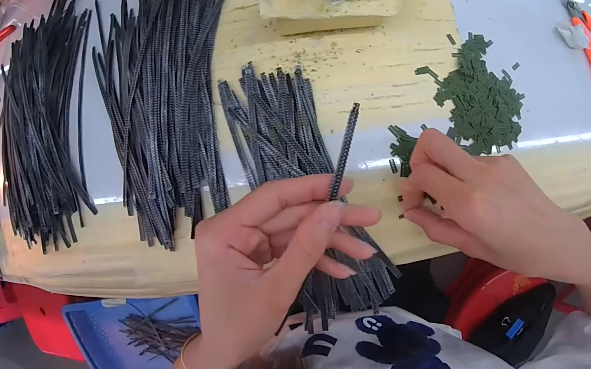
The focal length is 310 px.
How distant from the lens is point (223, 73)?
0.22 metres

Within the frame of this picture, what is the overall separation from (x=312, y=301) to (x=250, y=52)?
193 millimetres

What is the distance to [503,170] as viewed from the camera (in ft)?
0.50

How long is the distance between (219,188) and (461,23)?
0.796 feet

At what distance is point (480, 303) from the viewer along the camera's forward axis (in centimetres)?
53.8

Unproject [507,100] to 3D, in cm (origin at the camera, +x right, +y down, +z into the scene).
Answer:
(17.9, -7.3, 21.0)

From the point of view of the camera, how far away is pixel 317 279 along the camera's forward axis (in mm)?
218

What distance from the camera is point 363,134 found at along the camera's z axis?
220 millimetres

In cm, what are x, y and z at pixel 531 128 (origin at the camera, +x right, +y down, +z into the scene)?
(20.8, -5.0, 21.3)

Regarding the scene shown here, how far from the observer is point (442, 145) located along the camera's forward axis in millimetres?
180

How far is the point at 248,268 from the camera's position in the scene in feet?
0.51

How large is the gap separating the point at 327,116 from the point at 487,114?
130mm

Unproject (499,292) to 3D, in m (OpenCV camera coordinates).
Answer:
(0.433, 0.244, 0.534)

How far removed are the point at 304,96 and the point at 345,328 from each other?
0.777 ft

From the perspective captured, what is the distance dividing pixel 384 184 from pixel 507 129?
0.12m

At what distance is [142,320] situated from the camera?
21.62 inches

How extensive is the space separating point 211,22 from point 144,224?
0.17 metres

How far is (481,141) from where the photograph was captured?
21.3 centimetres
